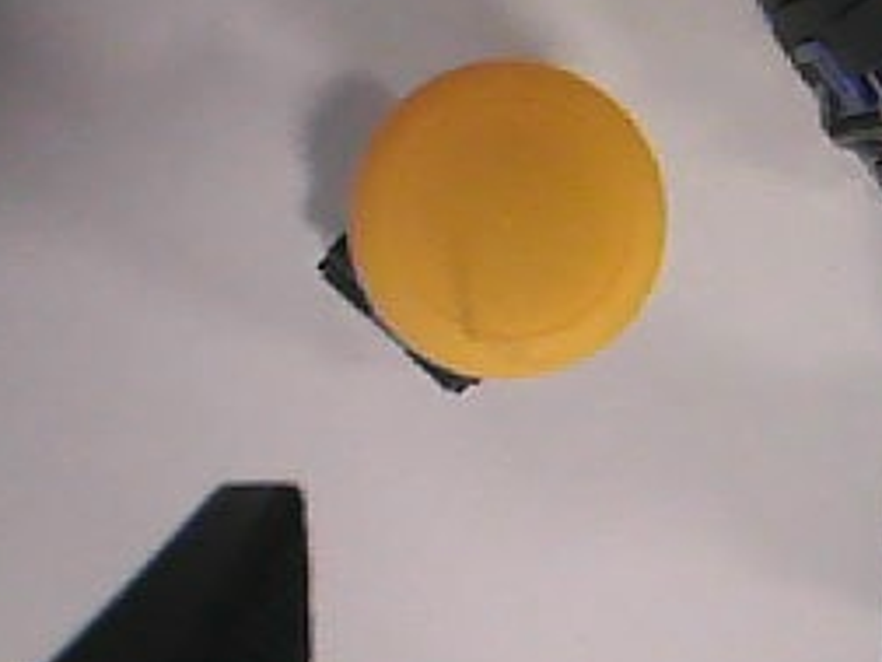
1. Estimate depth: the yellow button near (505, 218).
21.0 cm
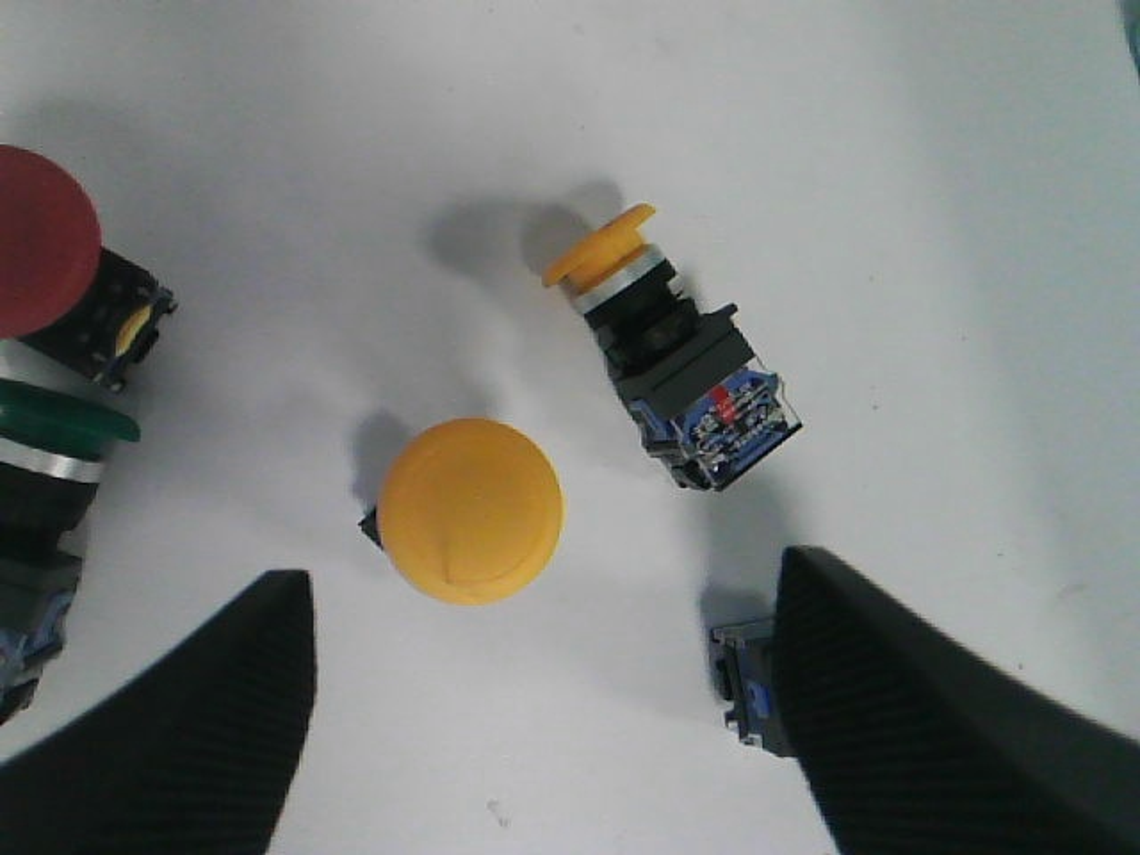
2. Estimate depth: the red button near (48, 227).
17.9 cm
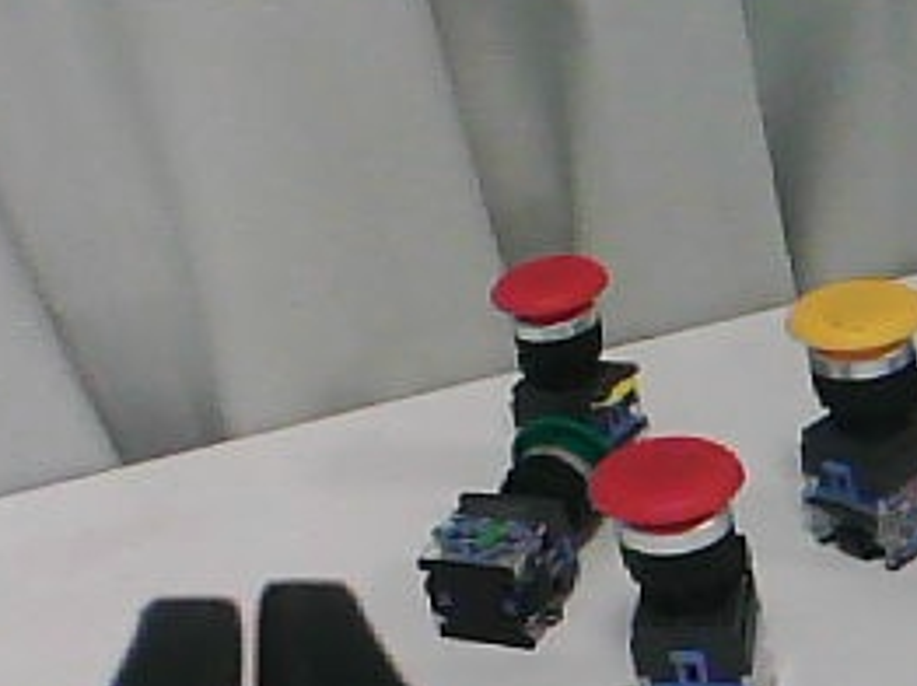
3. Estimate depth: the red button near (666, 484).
43.3 cm
